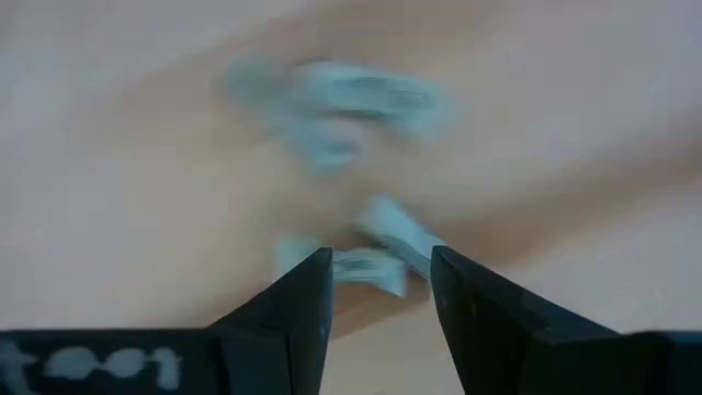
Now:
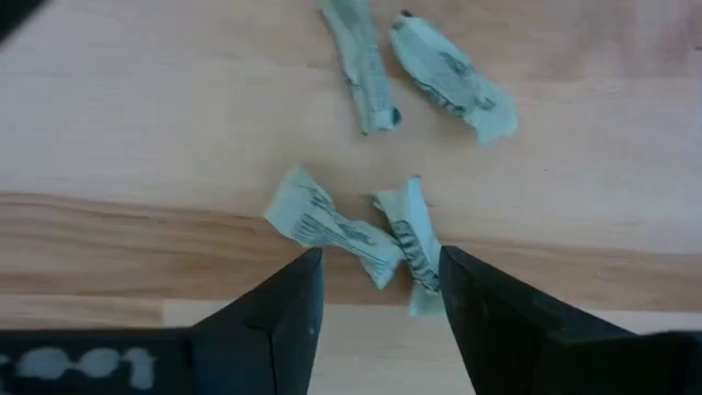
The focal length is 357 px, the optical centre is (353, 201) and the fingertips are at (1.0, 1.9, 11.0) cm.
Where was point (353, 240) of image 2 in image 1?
[354, 271]
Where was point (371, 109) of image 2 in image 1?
[320, 155]
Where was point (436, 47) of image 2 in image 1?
[351, 78]
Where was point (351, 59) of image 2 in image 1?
[286, 123]
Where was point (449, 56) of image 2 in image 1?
[366, 79]
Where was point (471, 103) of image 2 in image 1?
[405, 107]
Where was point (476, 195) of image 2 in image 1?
[449, 181]
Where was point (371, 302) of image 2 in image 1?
[394, 312]
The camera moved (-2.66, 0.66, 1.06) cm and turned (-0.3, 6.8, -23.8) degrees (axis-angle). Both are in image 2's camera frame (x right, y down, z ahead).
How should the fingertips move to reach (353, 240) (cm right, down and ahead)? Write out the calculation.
Same point in image 1: (354, 271)
Lens distortion: small
Without the rotation = (354, 271) rotated by (0.3, -6.8, 23.8) degrees = (284, 256)
Parallax in x = 284 - 353 = -69 px
Pixels from centre = 284 - 353 = -69 px
Depth = (focal length * move right - pixels from centre * move ahead) / parallax = (357 * (-2.66) - (-69) * 1.06) / (-69) = (-949.62 - (-73.14)) / (-69) = -876.48 / (-69) = 12.7 cm
Right of the camera = (x - centre x) * depth / focal length = (353 - 353) * 12.7 / 357 = 0.0 cm
Down from the camera = (y - centre y) * depth / focal length = (240 - 201) * 12.7 / 357 = 1.4 cm
From the fingertips = (right, down, depth) - fingertips = (0.0, 1.4, 12.7) - (1.0, 1.9, 11.0) = (-1.0, -0.5, 1.7) cm
Would the fingertips close on that exact spot? no
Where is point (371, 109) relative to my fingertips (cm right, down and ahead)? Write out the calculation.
Same point in image 1: (320, 155)
Lens distortion: small
Without the rotation = (320, 155) rotated by (0.3, -6.8, 23.8) degrees = (300, 134)
Parallax in x = 300 - 371 = -71 px
Pixels from centre = 300 - 353 = -53 px
Depth = (focal length * move right - pixels from centre * move ahead) / parallax = (357 * (-2.66) - (-53) * 1.06) / (-71) = (-949.62 - (-56.18)) / (-71) = -893.44 / (-71) = 12.6 cm
Right of the camera = (x - centre x) * depth / focal length = (371 - 353) * 12.6 / 357 = 0.6 cm
Down from the camera = (y - centre y) * depth / focal length = (109 - 201) * 12.6 / 357 = -3.2 cm
From the fingertips = (right, down, depth) - fingertips = (0.6, -3.2, 12.6) - (1.0, 1.9, 11.0) = (-0.4, -5.1, 1.6) cm
Would the fingertips close on that exact spot? no
